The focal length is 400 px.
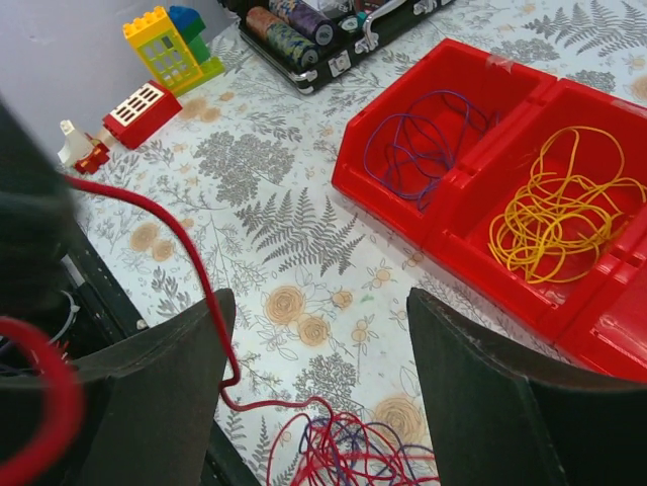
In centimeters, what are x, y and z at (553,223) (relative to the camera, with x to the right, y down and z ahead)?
(18.1, -1.9, 31.1)

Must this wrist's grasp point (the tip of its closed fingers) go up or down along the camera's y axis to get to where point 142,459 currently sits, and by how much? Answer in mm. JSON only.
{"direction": "down", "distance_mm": 21}

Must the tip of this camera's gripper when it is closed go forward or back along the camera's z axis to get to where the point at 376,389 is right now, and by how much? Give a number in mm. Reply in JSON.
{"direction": "forward", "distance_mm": 174}

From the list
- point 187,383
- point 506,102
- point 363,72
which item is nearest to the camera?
point 187,383

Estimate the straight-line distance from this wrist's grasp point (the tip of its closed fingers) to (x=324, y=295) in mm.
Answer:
230

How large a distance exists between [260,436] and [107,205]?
1.233ft

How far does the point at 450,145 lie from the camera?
0.419 m

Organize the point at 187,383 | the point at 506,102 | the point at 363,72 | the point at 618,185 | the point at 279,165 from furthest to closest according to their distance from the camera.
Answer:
1. the point at 363,72
2. the point at 279,165
3. the point at 506,102
4. the point at 618,185
5. the point at 187,383

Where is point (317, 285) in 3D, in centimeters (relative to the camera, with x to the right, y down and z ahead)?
(-0.6, 3.6, 38.5)

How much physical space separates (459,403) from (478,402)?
0.012 metres

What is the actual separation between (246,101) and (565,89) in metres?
0.394

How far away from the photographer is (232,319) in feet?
0.463

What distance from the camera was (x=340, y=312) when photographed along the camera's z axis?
1.196ft

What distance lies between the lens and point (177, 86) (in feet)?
1.964

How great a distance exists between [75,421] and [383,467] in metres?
0.288

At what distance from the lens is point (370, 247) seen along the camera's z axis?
0.389 metres

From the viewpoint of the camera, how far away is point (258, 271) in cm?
41.0

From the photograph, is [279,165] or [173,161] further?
[173,161]

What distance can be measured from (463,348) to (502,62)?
1.153 feet

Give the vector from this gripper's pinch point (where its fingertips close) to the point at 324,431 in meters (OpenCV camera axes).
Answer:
(0.001, 0.128, 0.168)

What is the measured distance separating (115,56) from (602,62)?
673 millimetres

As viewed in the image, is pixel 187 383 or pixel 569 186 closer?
pixel 187 383

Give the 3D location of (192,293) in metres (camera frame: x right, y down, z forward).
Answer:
(-0.139, 0.048, 0.418)

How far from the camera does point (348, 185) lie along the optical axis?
15.28 inches

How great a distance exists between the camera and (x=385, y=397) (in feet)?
1.044

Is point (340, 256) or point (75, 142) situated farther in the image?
point (75, 142)

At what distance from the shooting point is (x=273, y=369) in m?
0.355
